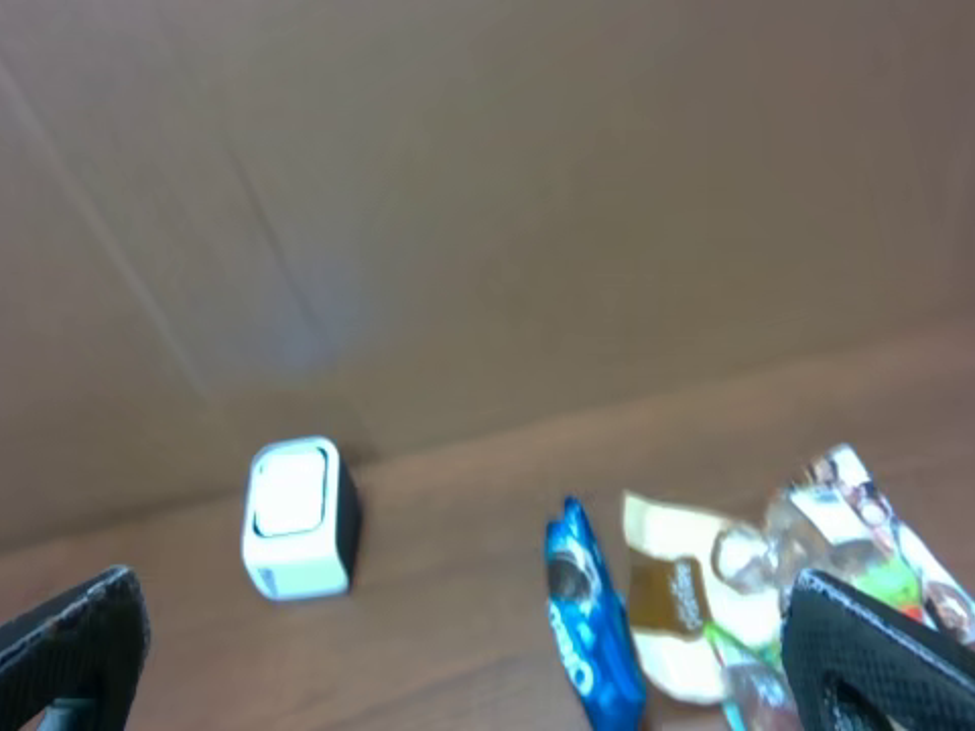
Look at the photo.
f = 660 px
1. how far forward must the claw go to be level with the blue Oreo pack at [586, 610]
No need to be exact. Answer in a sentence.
The remaining forward travel before the fingers are even with the blue Oreo pack at [586, 610] is 305 mm.
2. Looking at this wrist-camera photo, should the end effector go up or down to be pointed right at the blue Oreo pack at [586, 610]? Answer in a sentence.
Judging by the wrist camera, the tool tip reaches alignment with the blue Oreo pack at [586, 610] by moving down.
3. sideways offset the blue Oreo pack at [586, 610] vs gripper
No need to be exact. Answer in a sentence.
The arm's lateral step to align the jaws with the blue Oreo pack at [586, 610] is 92 mm right.
